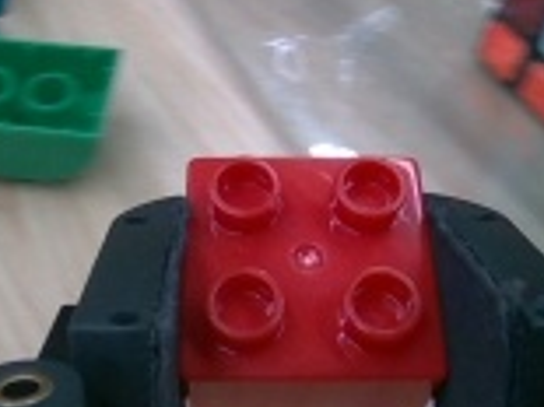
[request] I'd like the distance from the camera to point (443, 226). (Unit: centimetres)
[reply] The camera sees point (443, 226) at a depth of 9.4 centimetres.
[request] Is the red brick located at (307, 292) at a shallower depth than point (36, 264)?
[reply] Yes
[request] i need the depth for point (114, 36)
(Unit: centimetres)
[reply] In this image, the depth of point (114, 36) is roughly 23.8 centimetres.
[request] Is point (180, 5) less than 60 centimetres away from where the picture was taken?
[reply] Yes
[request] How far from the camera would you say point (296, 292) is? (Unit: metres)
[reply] Point (296, 292) is at a depth of 0.095 metres.
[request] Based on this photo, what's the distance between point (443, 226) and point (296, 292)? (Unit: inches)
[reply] In the real scene, point (443, 226) and point (296, 292) are separated by 0.8 inches, point to point.
